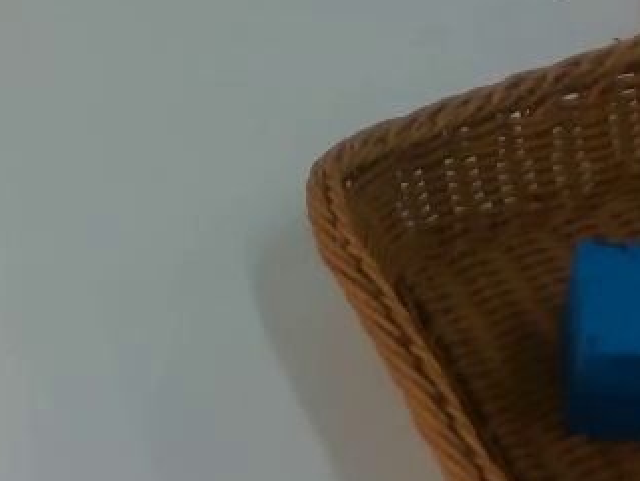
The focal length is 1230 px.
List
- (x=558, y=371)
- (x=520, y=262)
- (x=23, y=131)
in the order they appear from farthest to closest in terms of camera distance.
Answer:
(x=23, y=131) → (x=520, y=262) → (x=558, y=371)

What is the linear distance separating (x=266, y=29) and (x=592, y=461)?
0.921ft

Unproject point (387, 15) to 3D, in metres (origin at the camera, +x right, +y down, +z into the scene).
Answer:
(0.033, -0.111, 0.616)

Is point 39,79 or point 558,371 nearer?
point 558,371

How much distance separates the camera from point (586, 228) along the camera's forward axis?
0.508 metres

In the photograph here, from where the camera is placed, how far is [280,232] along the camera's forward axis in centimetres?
52.4

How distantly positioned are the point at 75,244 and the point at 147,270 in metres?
0.036

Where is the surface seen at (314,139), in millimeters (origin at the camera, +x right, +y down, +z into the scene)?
(-2, -46, 560)

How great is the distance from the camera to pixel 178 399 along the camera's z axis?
469mm

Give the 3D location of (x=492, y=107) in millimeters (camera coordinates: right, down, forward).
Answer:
(66, -51, 480)

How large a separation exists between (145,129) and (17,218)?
0.246ft

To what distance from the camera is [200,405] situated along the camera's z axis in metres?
0.466

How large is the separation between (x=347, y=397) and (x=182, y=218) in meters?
0.117

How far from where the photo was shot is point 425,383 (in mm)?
394

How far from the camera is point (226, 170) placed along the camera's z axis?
549mm

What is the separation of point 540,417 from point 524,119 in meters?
0.117

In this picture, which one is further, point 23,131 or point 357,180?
point 23,131

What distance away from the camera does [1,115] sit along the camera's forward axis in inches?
22.80

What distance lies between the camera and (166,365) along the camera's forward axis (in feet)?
1.574

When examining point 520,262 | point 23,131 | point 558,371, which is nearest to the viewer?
point 558,371

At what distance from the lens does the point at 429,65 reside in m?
0.589

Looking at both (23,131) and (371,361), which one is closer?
(371,361)

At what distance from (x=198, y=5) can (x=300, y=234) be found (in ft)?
0.547
